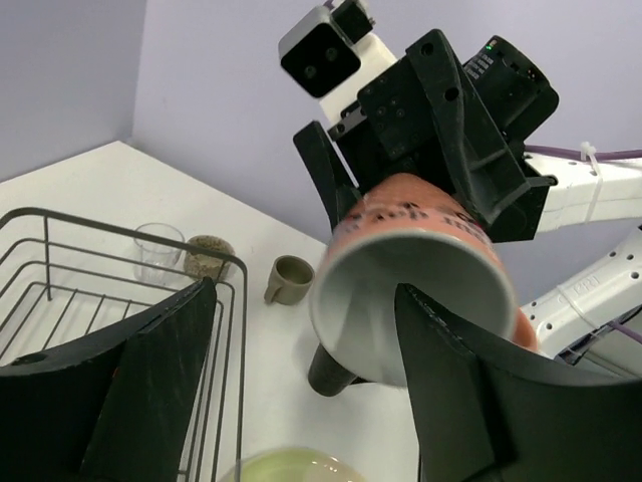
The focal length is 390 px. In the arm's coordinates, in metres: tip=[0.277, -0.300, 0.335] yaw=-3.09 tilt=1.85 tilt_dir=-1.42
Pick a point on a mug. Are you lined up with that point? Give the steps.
Mug: at (406, 233)
Where the gripper would land if lowered straight down: (304, 290)
Error right in the image ≈ 0.019 m
Error up in the image ≈ -0.013 m (as if seen from straight overhead; perspective puts the point's pixel above the landing spot)
Image right, in the arm's axes = (cos(yaw), sin(yaw)) = (cos(-3.09), sin(-3.09)) = (-0.999, -0.052)
Image up, in the arm's axes = (-sin(yaw), cos(yaw)) = (0.052, -0.999)
Move = error right × image right + error up × image up = 0.019 × (-0.999, -0.052) + (-0.013) × (0.052, -0.999) = (-0.020, 0.012) m
Target = tip + move = (0.277, -0.300) + (-0.020, 0.012) = (0.257, -0.288) m
Length of the move = √((-0.020)² + 0.012²) = 0.023 m
Lined up (within 0.02 m)? 0.023 ≥ 0.02, so no
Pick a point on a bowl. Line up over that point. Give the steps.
Bowl: at (199, 266)
Where the gripper would land if lowered straight down: (304, 290)
Error right in the image ≈ -0.079 m
Error up in the image ≈ 0.328 m
Image right, in the arm's axes = (cos(yaw), sin(yaw)) = (cos(-3.09), sin(-3.09)) = (-0.999, -0.052)
Image up, in the arm's axes = (-sin(yaw), cos(yaw)) = (0.052, -0.999)
Move = error right × image right + error up × image up = -0.079 × (-0.999, -0.052) + 0.328 × (0.052, -0.999) = (0.096, -0.324) m
Target = tip + move = (0.277, -0.300) + (0.096, -0.324) = (0.373, -0.624) m
Length of the move = √(0.096² + (-0.324)²) = 0.338 m
Lined up already (within 0.02 m)? 0.338 ≥ 0.02, so no
